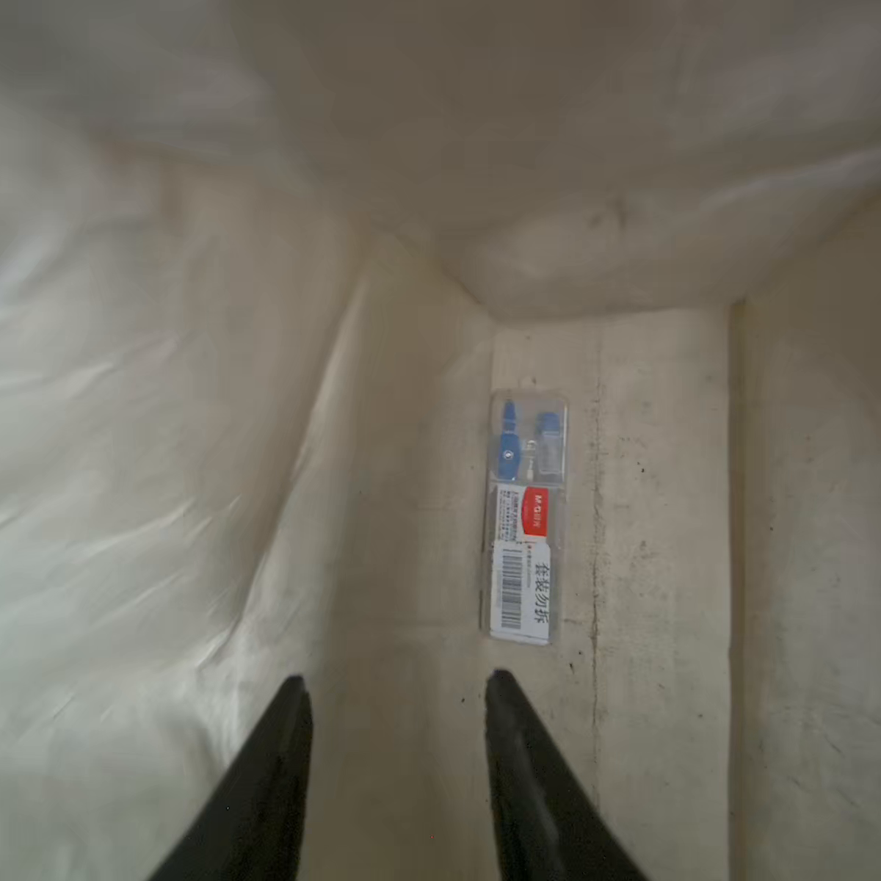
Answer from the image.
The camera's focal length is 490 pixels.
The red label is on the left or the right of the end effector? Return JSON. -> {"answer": "right"}
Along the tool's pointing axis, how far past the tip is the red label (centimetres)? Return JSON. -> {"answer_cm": 16.0}
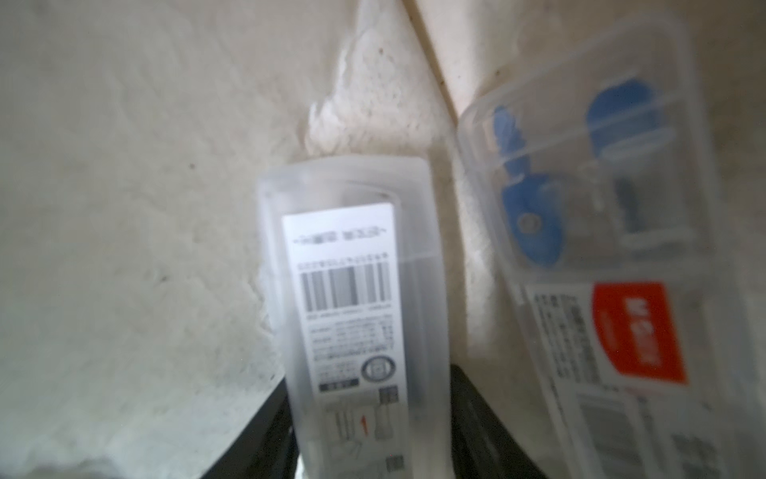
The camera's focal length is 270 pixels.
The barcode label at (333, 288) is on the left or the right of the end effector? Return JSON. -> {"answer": "left"}
